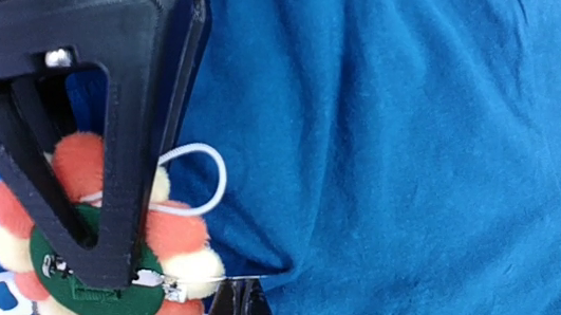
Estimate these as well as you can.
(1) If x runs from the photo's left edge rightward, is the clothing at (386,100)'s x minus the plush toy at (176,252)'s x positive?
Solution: yes
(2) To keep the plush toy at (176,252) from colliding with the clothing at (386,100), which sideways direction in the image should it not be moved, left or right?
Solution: right
